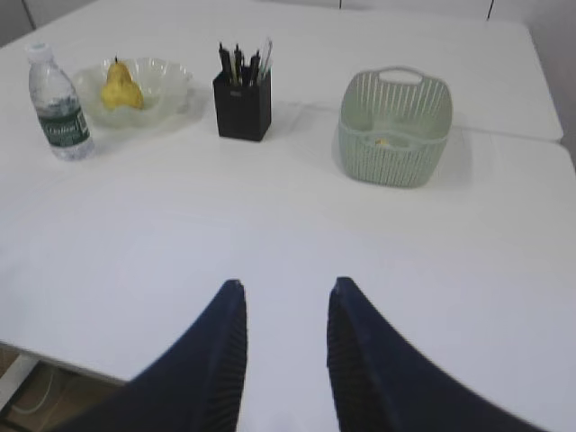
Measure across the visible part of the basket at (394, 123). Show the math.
Real size ≈ 15.6 cm
Edges: (340, 115), (446, 136)
Apparent size = √((446 - 340)² + (136 - 115)²) = 108 px
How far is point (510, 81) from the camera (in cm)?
88.9
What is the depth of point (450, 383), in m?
0.072
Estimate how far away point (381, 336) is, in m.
0.087
